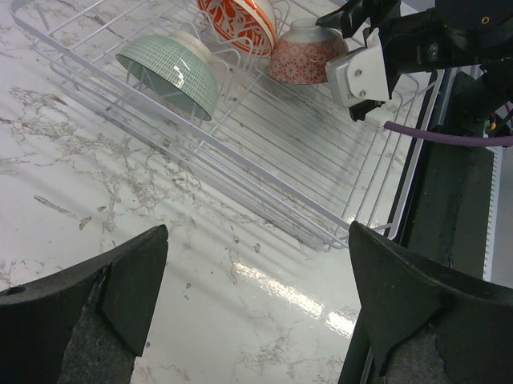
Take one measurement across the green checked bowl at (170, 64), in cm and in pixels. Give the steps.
Physical size ≈ 6.8 cm
Edges: (158, 94), (198, 40)
Apparent size = √((198 − 158)² + (94 − 40)²) = 67 px
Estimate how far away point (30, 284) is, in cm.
8.2
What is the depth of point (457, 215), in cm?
45.6
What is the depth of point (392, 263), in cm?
9.9
